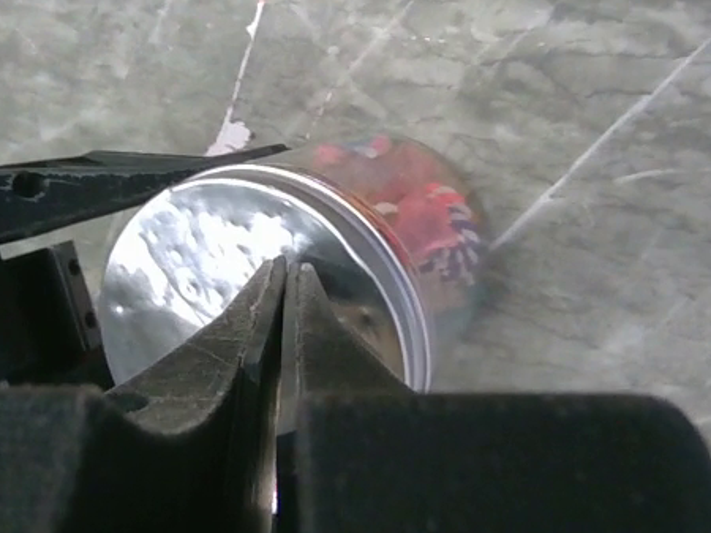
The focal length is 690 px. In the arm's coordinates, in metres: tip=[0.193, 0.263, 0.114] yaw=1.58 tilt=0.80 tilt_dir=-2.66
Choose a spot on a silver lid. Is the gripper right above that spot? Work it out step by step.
Silver lid: pixel (252, 212)
Spot straight below the gripper: (422, 195)
Gap right in the picture: about -0.011 m
Gap up in the picture: about 0.012 m, ignoring height (the point only appears below the landing spot because of the viewpoint)
Picture right, in the arm's axes = (cos(yaw), sin(yaw)) = (cos(1.58), sin(1.58)) = (-0.009, 1.000)
Picture up, in the arm's axes = (-sin(yaw), cos(yaw)) = (-1.000, -0.009)
Move = gap right * picture right + gap up * picture up = -0.011 * (-0.009, 1.000) + 0.012 * (-1.000, -0.009) = (-0.012, -0.011) m
New position = tip + move = (0.193, 0.263) + (-0.012, -0.011) = (0.181, 0.252) m
Length of the move = sqrt((-0.012)^2 + (-0.011)^2) = 0.016 m
Lined up (within 0.02 m)? 0.016 < 0.02, so yes
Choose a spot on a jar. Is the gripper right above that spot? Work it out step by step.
Jar: pixel (357, 207)
Spot straight below the gripper: (422, 195)
Gap right in the picture: about 0.010 m, ignoring height (the point only appears left of the landing spot because of the viewpoint)
Gap up in the picture: about 0.013 m
Picture right, in the arm's axes = (cos(yaw), sin(yaw)) = (cos(1.58), sin(1.58)) = (-0.009, 1.000)
Picture up, in the arm's axes = (-sin(yaw), cos(yaw)) = (-1.000, -0.009)
Move = gap right * picture right + gap up * picture up = 0.010 * (-0.009, 1.000) + 0.013 * (-1.000, -0.009) = (-0.013, 0.010) m
New position = tip + move = (0.193, 0.263) + (-0.013, 0.010) = (0.180, 0.273) m
Length of the move = sqrt((-0.013)^2 + 0.010^2) = 0.016 m
Lined up (within 0.02 m)? 0.016 < 0.02, so yes
